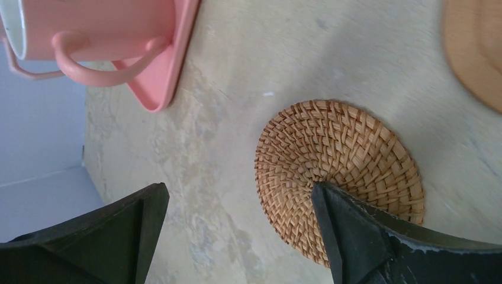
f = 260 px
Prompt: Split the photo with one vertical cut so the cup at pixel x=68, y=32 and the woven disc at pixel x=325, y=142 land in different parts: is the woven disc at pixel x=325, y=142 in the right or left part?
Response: Right

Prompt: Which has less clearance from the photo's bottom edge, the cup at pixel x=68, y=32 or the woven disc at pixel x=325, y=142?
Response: The woven disc

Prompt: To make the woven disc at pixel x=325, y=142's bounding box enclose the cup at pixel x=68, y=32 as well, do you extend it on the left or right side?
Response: Left

